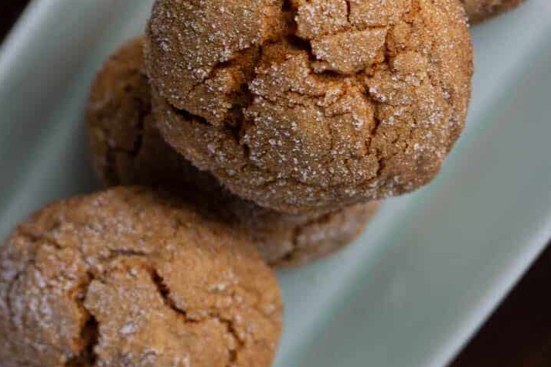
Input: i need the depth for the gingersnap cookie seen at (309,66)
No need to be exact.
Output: From where the picture was taken, the gingersnap cookie seen at (309,66) is about 8 inches away.
